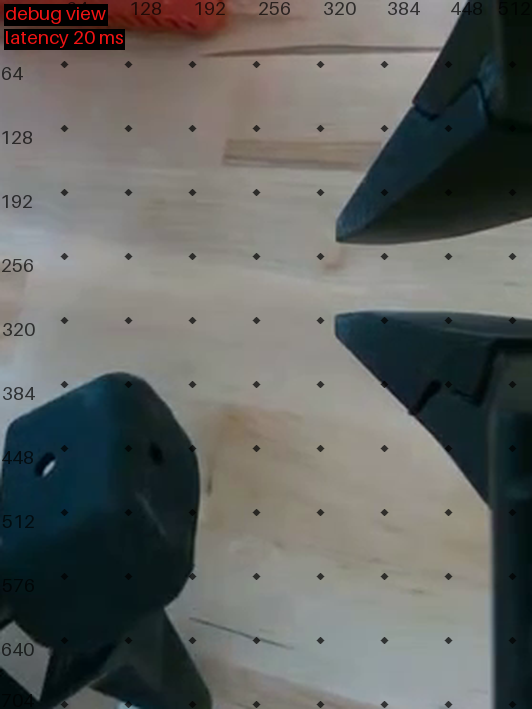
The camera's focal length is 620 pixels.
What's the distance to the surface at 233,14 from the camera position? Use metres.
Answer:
approx. 0.233 m
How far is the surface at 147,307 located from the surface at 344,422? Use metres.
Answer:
approx. 0.086 m
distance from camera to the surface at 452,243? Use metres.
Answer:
approx. 0.205 m
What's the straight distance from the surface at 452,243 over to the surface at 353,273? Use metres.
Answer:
approx. 0.034 m
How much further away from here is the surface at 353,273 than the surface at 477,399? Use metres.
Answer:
approx. 0.153 m
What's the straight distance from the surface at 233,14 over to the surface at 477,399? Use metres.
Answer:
approx. 0.222 m
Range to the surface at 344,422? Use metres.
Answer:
approx. 0.212 m
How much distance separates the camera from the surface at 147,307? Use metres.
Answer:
approx. 0.236 m
